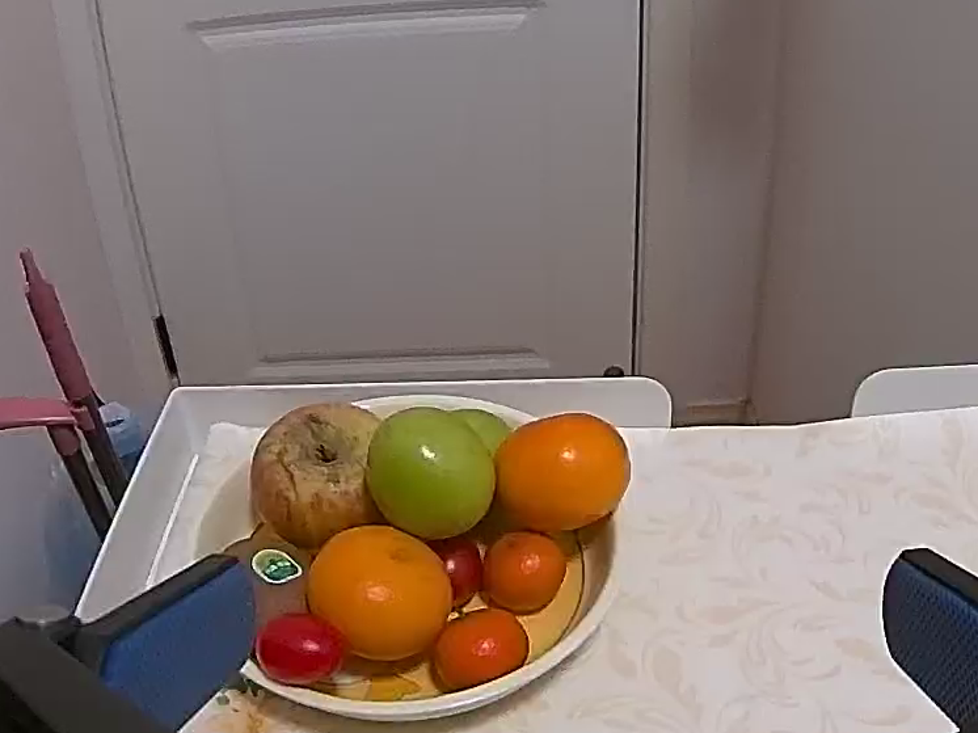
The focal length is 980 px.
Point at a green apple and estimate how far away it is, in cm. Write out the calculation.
Pixel: (433, 475)
Edges: (410, 532), (453, 407)
Apparent size = √((453 − 410)² + (532 − 407)²) = 132 px
True size ≈ 5.5 cm
Depth = focal length × true size ÷ apparent size = 980 × 5.5 ÷ 132 = 40.8 cm
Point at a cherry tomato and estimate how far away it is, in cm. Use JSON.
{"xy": [302, 648], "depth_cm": 34.1}
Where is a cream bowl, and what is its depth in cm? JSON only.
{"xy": [570, 645], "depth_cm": 36.8}
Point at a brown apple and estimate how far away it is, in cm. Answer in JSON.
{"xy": [315, 475], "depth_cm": 40.9}
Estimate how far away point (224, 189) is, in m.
1.348
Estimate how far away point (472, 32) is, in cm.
124.6
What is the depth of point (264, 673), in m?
0.347
